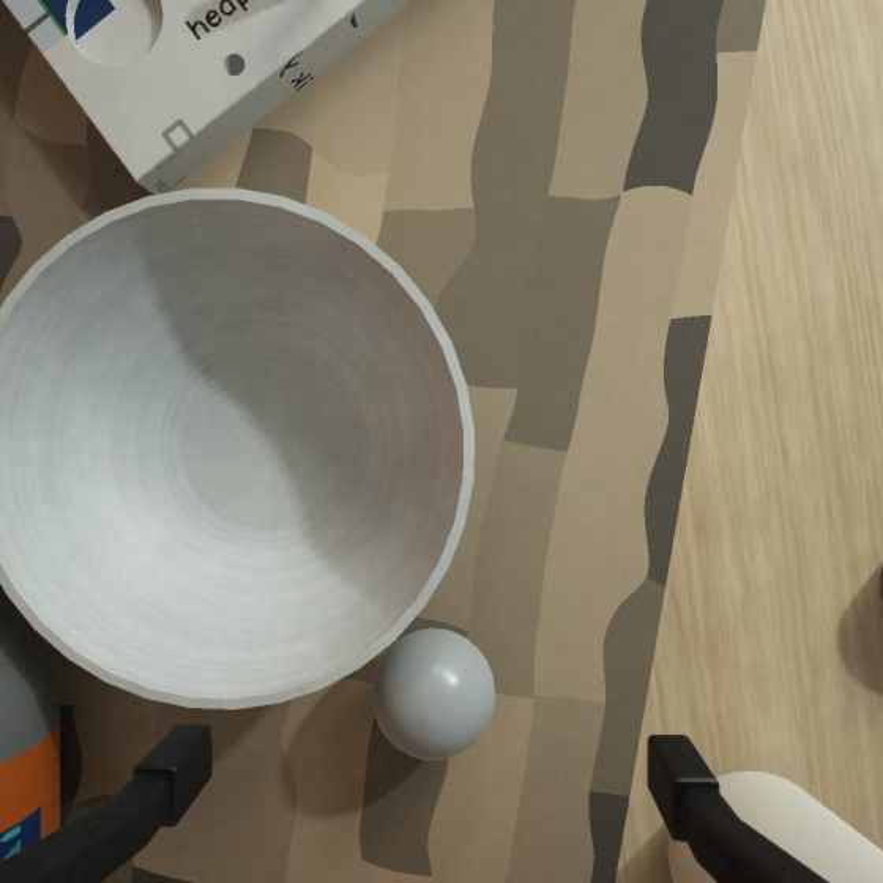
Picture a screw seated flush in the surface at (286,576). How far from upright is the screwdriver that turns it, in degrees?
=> 38 deg
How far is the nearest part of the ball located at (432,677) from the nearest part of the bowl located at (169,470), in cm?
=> 1.5 centimetres
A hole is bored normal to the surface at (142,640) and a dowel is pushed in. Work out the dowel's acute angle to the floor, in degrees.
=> 26 deg
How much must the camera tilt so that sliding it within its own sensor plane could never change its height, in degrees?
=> 3 deg
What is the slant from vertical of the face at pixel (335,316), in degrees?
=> 44 deg
